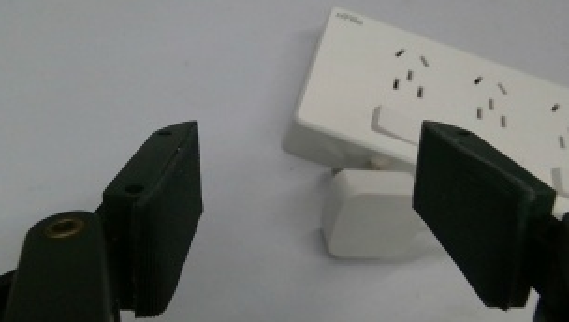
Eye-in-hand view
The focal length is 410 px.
(1) I need to know: is the strip at pixel (485, 102) over 28 centimetres from the camera? (Y/N)
Solution: N
(2) Estimate depth: the plug at pixel (373, 214). Don't use digits.
Solution: Sixteen centimetres
(3) Estimate, in the real 3D scene, the distance from pixel (23, 115) to the plug at pixel (373, 214). Don't use digits.
Solution: Sixteen centimetres
(4) How far is pixel (283, 225) from where the picture was taken? Don't use digits.
Solution: Eighteen centimetres
(5) What's the depth of pixel (53, 238) in this frame? Don't use digits.
Solution: Seven centimetres
